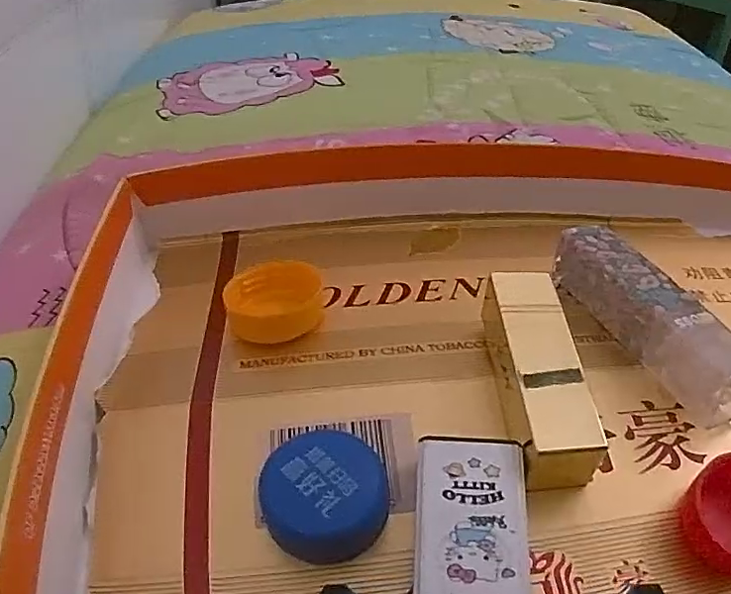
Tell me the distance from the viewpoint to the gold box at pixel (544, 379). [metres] approx. 0.141 metres
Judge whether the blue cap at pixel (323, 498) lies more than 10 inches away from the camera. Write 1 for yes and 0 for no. 0
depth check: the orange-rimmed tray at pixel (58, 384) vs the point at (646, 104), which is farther the point at (646, 104)
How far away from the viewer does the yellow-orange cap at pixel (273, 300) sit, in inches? approx. 7.3 inches
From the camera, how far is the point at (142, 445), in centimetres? approx. 15.2 centimetres
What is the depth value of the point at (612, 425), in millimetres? approx. 152 millimetres
